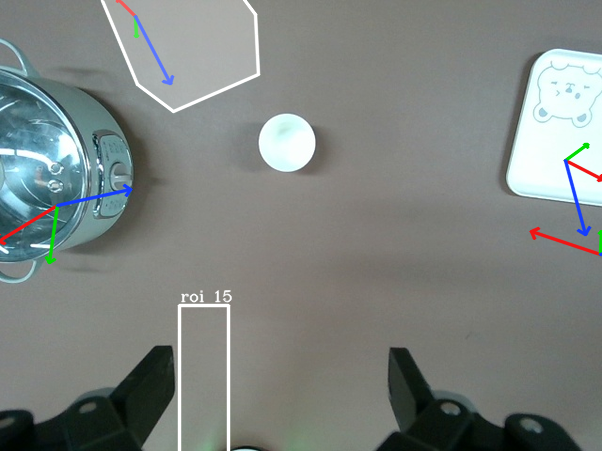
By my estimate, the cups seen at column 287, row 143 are 20.0 in from the camera.
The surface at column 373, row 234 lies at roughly 23.8 in from the camera.
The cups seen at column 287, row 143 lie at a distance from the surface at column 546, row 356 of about 23.4 in.
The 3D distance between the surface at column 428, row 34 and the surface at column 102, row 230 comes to 22.5 in.
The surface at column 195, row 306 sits 24.7 in from the camera.
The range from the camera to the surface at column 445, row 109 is 22.2 in.
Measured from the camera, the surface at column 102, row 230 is 21.4 in away.
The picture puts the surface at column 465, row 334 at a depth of 25.2 in.
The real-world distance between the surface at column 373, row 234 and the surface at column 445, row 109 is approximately 8.9 in.
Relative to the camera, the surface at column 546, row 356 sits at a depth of 25.6 in.
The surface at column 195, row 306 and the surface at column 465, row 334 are 18.7 in apart.
